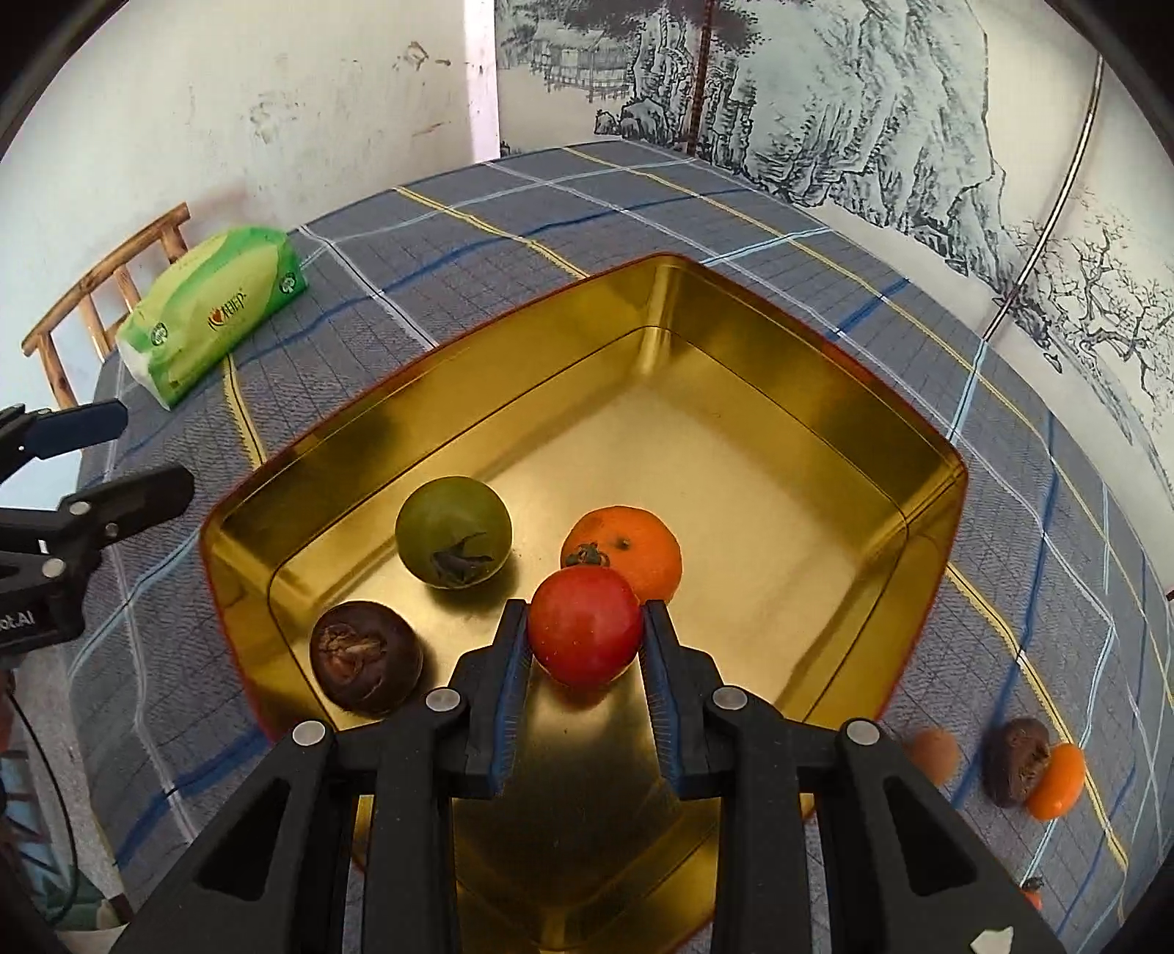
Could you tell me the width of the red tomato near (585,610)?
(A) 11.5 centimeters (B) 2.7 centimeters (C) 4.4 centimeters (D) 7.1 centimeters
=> (B) 2.7 centimeters
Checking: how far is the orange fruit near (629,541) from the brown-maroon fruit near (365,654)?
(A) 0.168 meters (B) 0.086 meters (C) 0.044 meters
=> (B) 0.086 meters
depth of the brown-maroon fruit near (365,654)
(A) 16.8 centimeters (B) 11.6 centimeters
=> (B) 11.6 centimeters
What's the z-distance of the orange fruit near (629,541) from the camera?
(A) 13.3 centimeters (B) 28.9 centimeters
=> (A) 13.3 centimeters
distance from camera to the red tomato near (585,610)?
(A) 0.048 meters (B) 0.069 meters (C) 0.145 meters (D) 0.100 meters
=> (D) 0.100 meters
